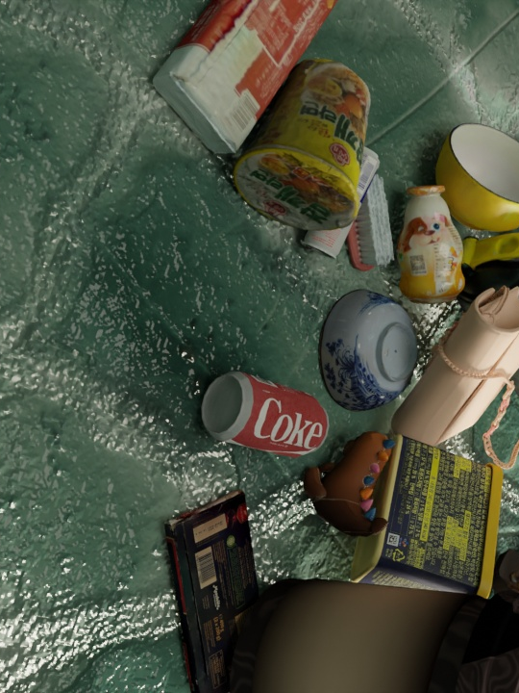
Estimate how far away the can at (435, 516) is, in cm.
78.3
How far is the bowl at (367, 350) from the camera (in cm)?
79.6
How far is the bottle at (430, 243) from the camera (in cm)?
82.9
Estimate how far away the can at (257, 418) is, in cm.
68.9
